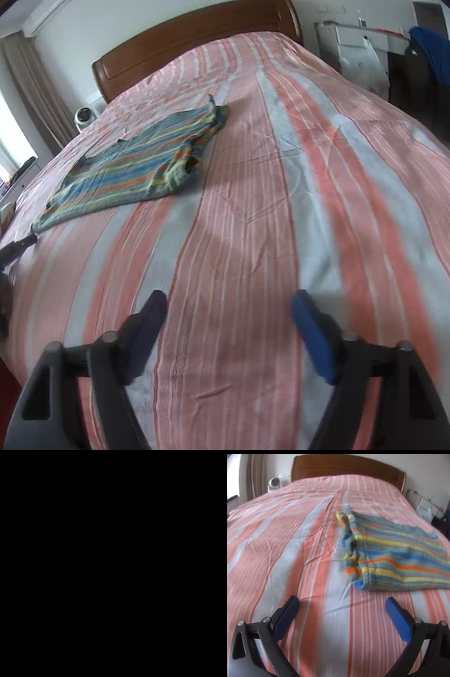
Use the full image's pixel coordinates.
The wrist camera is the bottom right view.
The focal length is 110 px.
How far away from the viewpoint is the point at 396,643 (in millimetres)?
70

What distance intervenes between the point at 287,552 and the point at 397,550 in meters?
0.179

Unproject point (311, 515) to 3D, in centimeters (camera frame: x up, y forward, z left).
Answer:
(12.1, 22.9, 6.5)

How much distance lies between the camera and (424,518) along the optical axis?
1.108 metres

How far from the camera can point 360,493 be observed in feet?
2.244

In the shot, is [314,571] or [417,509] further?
[417,509]

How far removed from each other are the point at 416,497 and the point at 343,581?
1865 millimetres

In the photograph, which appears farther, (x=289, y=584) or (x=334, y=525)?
(x=334, y=525)

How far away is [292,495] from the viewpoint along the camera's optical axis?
0.424 meters

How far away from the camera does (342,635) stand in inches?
3.02

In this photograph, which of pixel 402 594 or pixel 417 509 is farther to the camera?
pixel 417 509

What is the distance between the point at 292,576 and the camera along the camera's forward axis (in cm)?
11.3

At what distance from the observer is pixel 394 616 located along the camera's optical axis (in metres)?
0.078

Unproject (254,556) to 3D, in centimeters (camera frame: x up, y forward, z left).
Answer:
(1.4, 12.4, 12.9)

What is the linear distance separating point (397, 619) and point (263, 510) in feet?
1.420

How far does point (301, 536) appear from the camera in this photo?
0.553 feet

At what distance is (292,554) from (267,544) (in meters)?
0.060
